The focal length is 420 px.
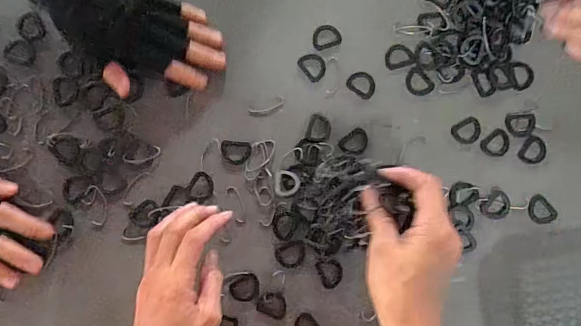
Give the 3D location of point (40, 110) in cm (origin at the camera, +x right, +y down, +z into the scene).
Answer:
(-24.7, -5.2, 41.1)

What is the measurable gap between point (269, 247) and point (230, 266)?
4.1 cm

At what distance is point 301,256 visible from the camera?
16.02 inches

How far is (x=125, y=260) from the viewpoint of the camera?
40.2cm

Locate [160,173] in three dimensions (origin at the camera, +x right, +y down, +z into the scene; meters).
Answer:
(-0.127, 0.011, 0.407)

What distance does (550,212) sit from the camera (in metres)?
0.42

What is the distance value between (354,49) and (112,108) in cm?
24.9

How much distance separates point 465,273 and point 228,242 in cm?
23.6

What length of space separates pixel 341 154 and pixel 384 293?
0.16 meters

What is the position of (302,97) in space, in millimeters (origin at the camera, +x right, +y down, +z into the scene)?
(12, -66, 418)

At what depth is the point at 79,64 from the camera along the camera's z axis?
40.6 centimetres

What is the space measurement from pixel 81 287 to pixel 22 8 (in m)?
0.28

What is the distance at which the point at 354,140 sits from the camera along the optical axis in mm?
418

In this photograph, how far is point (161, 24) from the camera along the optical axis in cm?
40.2

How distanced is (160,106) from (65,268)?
0.591 feet

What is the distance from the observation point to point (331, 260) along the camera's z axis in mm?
406

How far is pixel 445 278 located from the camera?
0.963 ft

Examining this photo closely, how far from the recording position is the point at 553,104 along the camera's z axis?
0.42m
